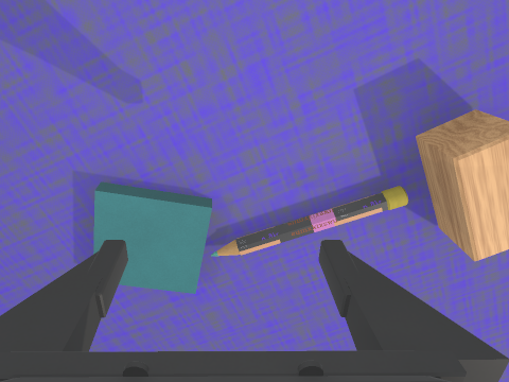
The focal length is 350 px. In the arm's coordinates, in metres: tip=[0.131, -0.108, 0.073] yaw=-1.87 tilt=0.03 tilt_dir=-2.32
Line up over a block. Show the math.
Block: at (480, 183)
Spot straight below the gripper: (221, 178)
Gap right in the picture ≈ 0.108 m
Gap up in the picture ≈ 0.012 m
Picture right, in the arm's axes = (cos(yaw), sin(yaw)) = (cos(-1.87), sin(-1.87)) = (-0.295, -0.956)
Picture up, in the arm's axes = (-sin(yaw), cos(yaw)) = (0.956, -0.295)
Move = gap right · picture right + gap up · picture up = 0.108 · (-0.295, -0.956) + 0.012 · (0.956, -0.295) = (-0.020, -0.107) m
Target = tip + move = (0.131, -0.108) + (-0.020, -0.107) = (0.111, -0.215) m
Length of the move = √((-0.020)² + (-0.107)²) = 0.109 m
Lined up already (within 0.02 m)? 0.109 ≥ 0.02, so no
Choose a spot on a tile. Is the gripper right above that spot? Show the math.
Tile: at (154, 235)
Spot straight below the gripper: (221, 178)
Gap right in the picture ≈ -0.034 m
Gap up in the picture ≈ -0.027 m
Picture right, in the arm's axes = (cos(yaw), sin(yaw)) = (cos(-1.87), sin(-1.87)) = (-0.295, -0.956)
Picture up, in the arm's axes = (-sin(yaw), cos(yaw)) = (0.956, -0.295)
Move = gap right · picture right + gap up · picture up = -0.034 · (-0.295, -0.956) + (-0.027) · (0.956, -0.295) = (-0.016, 0.040) m
Target = tip + move = (0.131, -0.108) + (-0.016, 0.040) = (0.115, -0.068) m
Length of the move = √((-0.016)² + 0.040²) = 0.043 m
Lined up (within 0.02 m)? 0.043 ≥ 0.02, so no
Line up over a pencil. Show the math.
Pencil: at (316, 222)
Spot straight below the gripper: (221, 178)
Gap right in the picture ≈ 0.048 m
Gap up in the picture ≈ -0.021 m
Picture right, in the arm's axes = (cos(yaw), sin(yaw)) = (cos(-1.87), sin(-1.87)) = (-0.295, -0.956)
Picture up, in the arm's axes = (-sin(yaw), cos(yaw)) = (0.956, -0.295)
Move = gap right · picture right + gap up · picture up = 0.048 · (-0.295, -0.956) + (-0.021) · (0.956, -0.295) = (-0.034, -0.040) m
Target = tip + move = (0.131, -0.108) + (-0.034, -0.040) = (0.097, -0.148) m
Length of the move = √((-0.034)² + (-0.040)²) = 0.052 m
Lined up already (within 0.02 m)? 0.052 ≥ 0.02, so no
